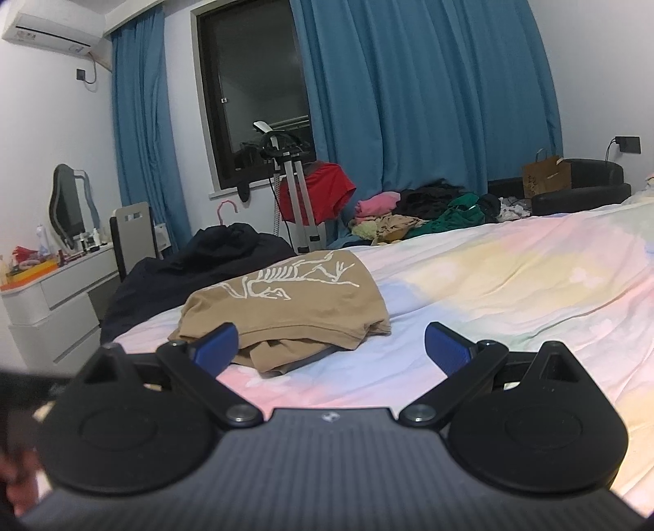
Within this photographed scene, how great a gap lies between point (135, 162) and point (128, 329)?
1.554 m

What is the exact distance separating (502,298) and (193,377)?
51.5 cm

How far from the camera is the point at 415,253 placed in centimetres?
69.5

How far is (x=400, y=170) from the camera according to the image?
167.8cm

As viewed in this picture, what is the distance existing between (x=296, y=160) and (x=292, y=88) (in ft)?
2.350

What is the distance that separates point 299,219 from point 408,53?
1.160m

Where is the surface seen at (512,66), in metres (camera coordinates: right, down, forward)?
(1.150, -1.206, 1.409)

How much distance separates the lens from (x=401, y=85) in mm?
1528

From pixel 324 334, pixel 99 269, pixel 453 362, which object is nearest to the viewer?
pixel 453 362

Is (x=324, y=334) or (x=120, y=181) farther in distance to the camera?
(x=120, y=181)

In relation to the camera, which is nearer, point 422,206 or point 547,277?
point 547,277

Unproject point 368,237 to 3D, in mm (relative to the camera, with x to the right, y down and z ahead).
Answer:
(180, -89, 1490)

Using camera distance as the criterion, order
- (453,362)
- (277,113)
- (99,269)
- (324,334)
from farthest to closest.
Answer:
(277,113), (99,269), (324,334), (453,362)

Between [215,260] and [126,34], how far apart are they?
7.155 ft

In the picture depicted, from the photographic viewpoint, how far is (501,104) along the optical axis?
4.945ft

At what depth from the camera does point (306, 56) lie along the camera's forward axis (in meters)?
1.486

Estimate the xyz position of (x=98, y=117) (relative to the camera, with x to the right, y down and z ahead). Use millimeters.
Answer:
(-1575, -928, 1441)

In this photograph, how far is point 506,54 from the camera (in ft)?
4.551

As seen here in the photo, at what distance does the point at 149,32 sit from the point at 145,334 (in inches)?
84.54

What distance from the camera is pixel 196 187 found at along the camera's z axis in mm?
1820

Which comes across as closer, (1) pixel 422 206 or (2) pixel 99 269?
(2) pixel 99 269

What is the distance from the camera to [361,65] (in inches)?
58.61

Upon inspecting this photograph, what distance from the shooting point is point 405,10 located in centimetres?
135.1
